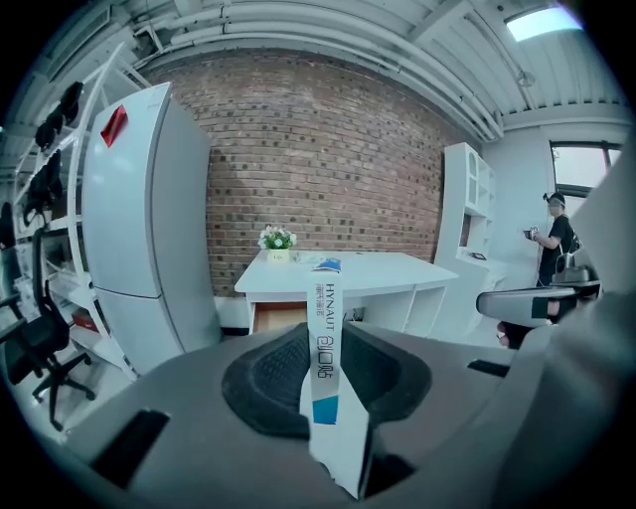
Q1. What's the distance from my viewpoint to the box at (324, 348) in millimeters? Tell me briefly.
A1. Depth: 98 millimeters.

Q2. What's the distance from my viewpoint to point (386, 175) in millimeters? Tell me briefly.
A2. Depth: 1129 millimeters.

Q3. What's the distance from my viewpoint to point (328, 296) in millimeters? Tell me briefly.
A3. Depth: 96 millimeters.

